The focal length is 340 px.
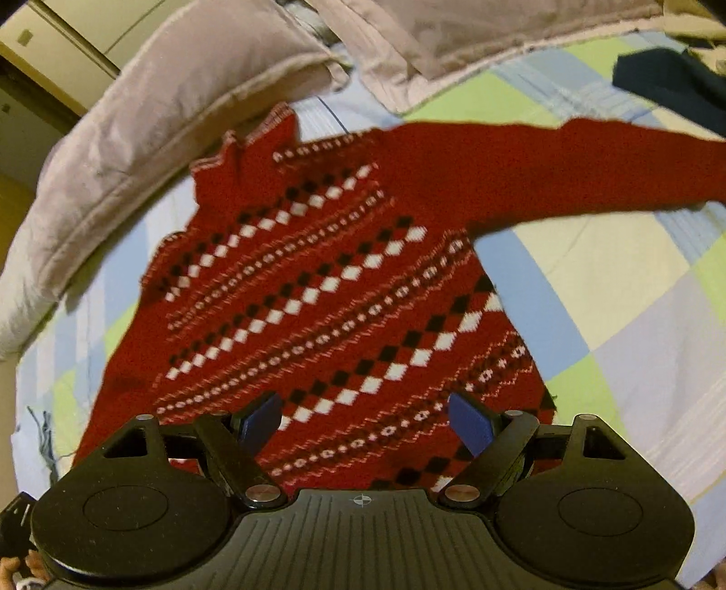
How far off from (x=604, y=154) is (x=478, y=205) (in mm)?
153

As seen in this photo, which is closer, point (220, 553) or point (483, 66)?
point (220, 553)

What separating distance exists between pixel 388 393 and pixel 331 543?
0.212m

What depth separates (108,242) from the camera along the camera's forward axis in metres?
0.515

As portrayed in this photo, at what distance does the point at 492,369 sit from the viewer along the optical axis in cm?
22.5

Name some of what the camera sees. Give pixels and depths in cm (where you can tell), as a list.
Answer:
- dark blue garment (671, 81)
- pinkish-white quilt (159, 136): 39.2 cm
- red knitted sweater (317, 281): 30.7 cm
- checked bed sheet (612, 272): 22.2 cm
- cupboard (91, 27)

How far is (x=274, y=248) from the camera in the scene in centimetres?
33.7

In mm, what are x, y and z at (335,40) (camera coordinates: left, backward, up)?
(45, -410, 433)

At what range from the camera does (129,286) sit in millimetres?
448

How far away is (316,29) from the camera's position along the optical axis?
400 millimetres

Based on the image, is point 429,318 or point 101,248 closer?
point 429,318

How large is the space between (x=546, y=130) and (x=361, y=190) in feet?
0.690

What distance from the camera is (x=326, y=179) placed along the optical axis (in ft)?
1.119

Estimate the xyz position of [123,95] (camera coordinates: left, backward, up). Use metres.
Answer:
(0.410, -0.377, 0.371)

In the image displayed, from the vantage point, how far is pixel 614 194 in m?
0.234

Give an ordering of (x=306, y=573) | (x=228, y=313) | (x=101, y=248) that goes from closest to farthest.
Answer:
(x=306, y=573), (x=228, y=313), (x=101, y=248)

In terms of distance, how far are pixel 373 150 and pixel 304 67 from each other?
200 mm

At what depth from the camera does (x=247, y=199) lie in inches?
14.56
